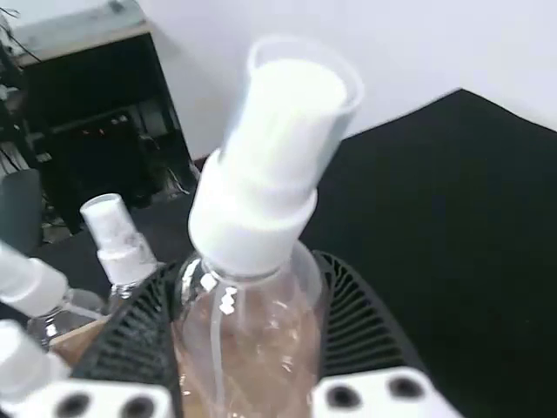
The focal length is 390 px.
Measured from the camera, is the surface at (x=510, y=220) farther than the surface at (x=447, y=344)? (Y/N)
Y.
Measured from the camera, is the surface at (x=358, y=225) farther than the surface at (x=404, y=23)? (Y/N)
N.
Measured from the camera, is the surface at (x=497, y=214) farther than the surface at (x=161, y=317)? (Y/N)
Y.
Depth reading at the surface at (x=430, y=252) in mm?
The depth is 303 millimeters.
